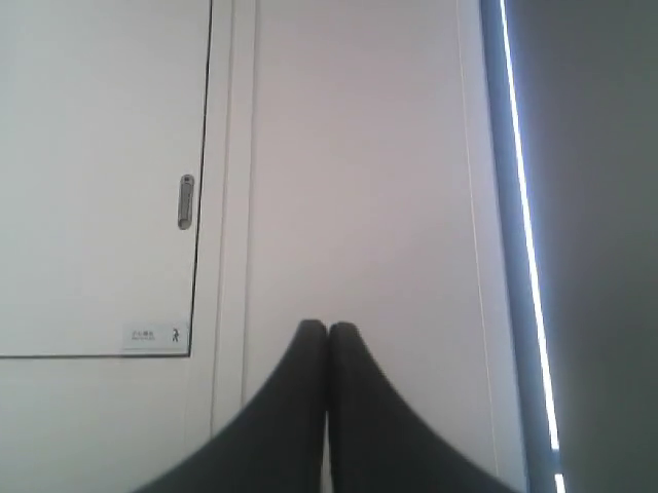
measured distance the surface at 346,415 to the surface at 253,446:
0.7 inches
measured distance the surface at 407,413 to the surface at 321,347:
1.0 inches
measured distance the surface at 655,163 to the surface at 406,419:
7.0 inches
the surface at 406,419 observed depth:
3.0 inches
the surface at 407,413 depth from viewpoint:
3.1 inches
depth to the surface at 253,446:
2.7 inches
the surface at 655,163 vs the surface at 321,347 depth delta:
3.9 inches
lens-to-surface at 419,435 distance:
2.8 inches
